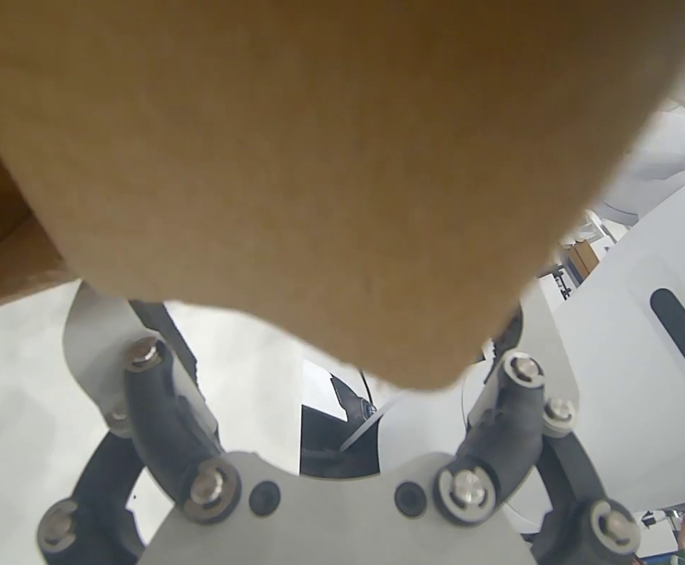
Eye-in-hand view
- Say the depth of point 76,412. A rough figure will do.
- Approximately 25 centimetres.
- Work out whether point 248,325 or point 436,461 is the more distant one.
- Point 248,325 is more distant.
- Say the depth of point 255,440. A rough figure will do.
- Maybe 38 centimetres.
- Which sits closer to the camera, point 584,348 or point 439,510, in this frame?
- point 439,510
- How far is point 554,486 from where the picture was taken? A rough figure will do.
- It's about 8 centimetres away.
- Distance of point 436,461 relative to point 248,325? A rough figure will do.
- Best guess: 40 centimetres.
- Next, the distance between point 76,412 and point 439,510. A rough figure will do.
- 29 centimetres
